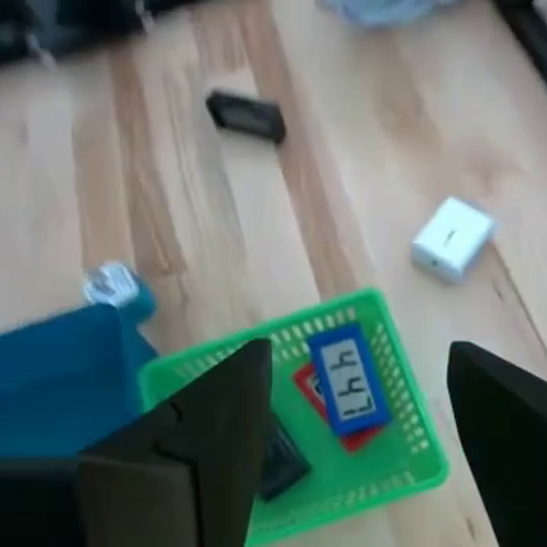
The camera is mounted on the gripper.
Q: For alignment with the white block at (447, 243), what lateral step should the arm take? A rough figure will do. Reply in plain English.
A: Probably 76 mm right.
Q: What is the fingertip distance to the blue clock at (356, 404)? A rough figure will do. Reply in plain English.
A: roughly 194 mm
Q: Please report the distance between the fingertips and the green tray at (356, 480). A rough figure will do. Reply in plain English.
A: It measures 222 mm.
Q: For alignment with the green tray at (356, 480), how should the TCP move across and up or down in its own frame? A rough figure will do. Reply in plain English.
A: Shift 14 mm right and 168 mm down.
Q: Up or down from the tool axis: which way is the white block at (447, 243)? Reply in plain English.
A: You'd move down.
